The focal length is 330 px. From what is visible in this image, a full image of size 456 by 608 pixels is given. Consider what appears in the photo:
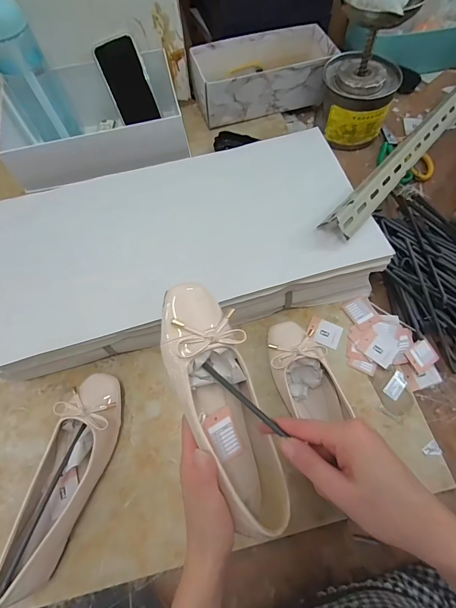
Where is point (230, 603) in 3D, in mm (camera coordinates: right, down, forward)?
(3, 340, 370)

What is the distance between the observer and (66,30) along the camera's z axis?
20.81 inches

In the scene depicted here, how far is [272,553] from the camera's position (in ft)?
1.253

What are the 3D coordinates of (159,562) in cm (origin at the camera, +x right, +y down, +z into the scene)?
(-8.2, 30.6, 38.5)

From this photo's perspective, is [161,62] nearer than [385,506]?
No

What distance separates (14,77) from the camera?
533 mm

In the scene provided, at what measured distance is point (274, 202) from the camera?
1.685ft

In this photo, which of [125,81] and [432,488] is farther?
[125,81]

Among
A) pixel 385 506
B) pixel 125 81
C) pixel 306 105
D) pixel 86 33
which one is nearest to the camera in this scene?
pixel 385 506

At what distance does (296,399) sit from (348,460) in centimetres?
20.0

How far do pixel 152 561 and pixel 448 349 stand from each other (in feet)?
1.571

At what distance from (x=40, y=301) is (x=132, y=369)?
0.155 m

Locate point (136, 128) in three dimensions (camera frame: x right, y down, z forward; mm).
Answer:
(-178, -343, 635)

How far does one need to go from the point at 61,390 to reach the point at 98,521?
179 millimetres

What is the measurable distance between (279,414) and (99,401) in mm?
244

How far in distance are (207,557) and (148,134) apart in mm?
681

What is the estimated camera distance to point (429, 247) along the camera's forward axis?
50.6cm

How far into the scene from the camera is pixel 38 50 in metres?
0.527

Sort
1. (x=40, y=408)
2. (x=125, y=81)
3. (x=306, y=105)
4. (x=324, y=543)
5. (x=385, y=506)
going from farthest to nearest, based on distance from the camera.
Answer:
(x=306, y=105) > (x=125, y=81) > (x=40, y=408) > (x=324, y=543) > (x=385, y=506)

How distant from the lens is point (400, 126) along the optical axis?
67.9 centimetres

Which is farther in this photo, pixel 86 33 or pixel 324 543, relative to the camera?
pixel 86 33

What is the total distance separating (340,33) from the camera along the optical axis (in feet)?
2.435

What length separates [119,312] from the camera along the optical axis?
47.2 centimetres
